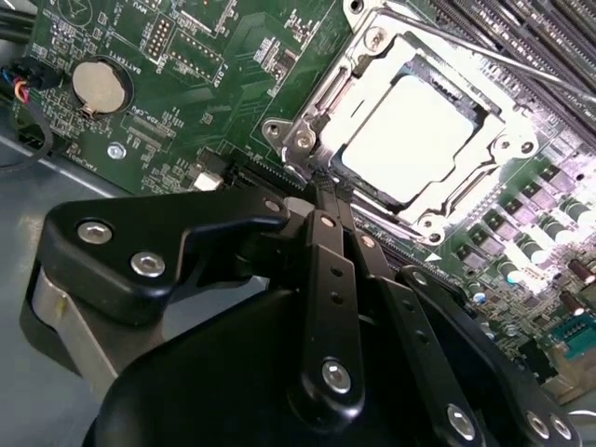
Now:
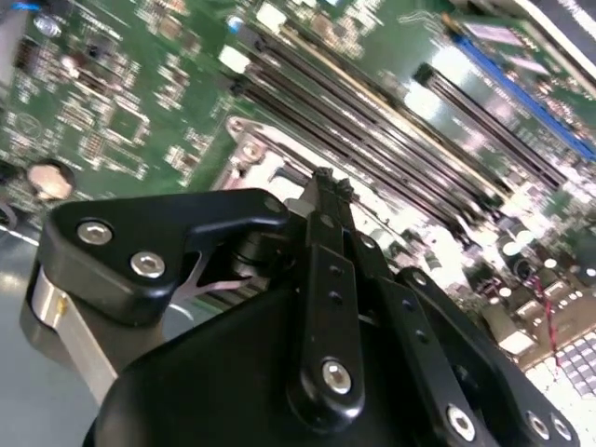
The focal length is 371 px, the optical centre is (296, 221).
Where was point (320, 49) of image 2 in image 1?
out of view
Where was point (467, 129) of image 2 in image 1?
out of view
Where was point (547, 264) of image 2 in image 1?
out of view
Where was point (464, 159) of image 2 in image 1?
out of view
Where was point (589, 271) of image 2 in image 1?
out of view
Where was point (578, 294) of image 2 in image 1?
out of view
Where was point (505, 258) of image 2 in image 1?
out of view
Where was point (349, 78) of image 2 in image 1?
out of view
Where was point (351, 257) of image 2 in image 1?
on the gripper
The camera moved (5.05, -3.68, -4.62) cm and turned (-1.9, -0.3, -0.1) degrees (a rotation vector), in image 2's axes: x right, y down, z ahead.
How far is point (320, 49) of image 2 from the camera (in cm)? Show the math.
Same point in image 1: out of view, so can't triangulate
Depth ≈ 15.6 cm
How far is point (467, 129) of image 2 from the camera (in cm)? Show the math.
Same point in image 1: out of view, so can't triangulate
Depth ≈ 17.4 cm
